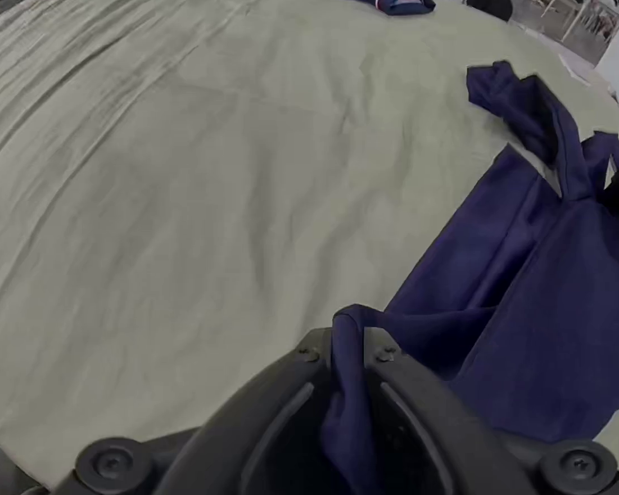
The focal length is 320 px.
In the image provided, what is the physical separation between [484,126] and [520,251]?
20.0cm

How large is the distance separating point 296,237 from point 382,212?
7.6 cm

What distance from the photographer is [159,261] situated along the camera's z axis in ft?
0.71

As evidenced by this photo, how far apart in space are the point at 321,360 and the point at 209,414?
0.398 ft

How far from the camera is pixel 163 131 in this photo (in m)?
0.28

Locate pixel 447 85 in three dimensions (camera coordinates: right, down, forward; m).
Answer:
(0.190, -0.223, 0.375)

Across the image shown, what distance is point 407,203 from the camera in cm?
26.4

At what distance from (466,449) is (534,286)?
0.19 m

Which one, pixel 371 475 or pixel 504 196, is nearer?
pixel 371 475

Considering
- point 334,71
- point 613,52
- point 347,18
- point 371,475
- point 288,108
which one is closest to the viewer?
point 371,475

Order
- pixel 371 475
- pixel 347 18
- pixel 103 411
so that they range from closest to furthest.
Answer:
pixel 371 475 < pixel 103 411 < pixel 347 18

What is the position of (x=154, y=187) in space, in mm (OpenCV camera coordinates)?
(-130, -45, 245)

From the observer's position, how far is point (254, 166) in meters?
0.27

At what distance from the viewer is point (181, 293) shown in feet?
0.69

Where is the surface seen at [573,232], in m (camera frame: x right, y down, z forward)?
(0.241, -0.006, 0.227)

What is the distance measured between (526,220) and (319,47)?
343 millimetres

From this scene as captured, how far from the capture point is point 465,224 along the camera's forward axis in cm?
24.2

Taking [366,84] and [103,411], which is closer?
[103,411]

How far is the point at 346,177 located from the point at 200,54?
0.26 m

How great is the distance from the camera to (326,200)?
0.844 feet

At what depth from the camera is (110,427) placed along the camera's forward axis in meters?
0.16

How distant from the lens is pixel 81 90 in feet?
0.97
